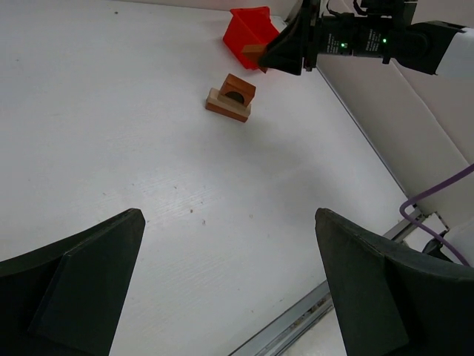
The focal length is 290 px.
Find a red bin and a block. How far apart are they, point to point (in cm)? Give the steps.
Red bin: at (244, 27), depth ≈ 64.6 cm
Block: at (234, 110), depth ≈ 57.6 cm
Gap across the image ≈ 20.6 cm
Depth gap = 64.6 - 57.6 = 7.0 cm
Straight-line distance = √(gap across the image² + depth gap²) = √(20.6² + 7.0²) = 21.8 cm
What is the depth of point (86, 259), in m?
0.096
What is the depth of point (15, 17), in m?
0.477
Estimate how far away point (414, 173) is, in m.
0.789
